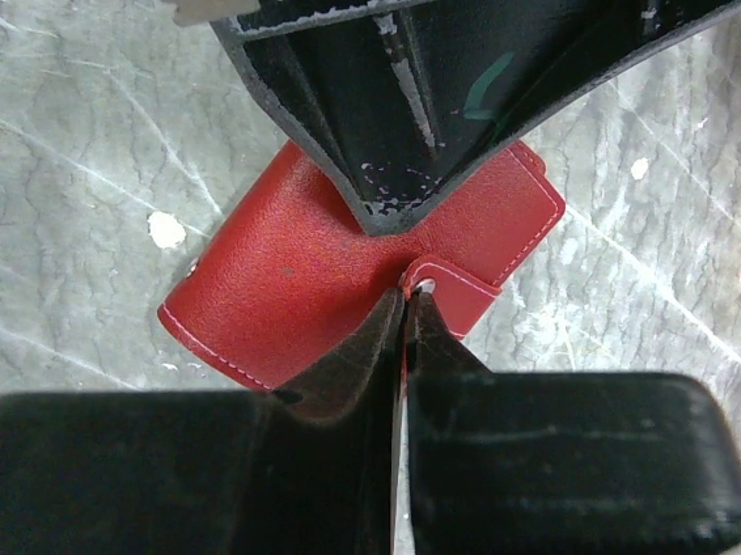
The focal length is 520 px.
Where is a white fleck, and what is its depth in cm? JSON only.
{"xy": [166, 233], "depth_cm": 14.6}
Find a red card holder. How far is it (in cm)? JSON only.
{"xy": [289, 276], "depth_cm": 14.3}
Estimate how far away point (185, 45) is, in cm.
13.5
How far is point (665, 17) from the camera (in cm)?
7.7
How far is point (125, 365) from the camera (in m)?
0.15
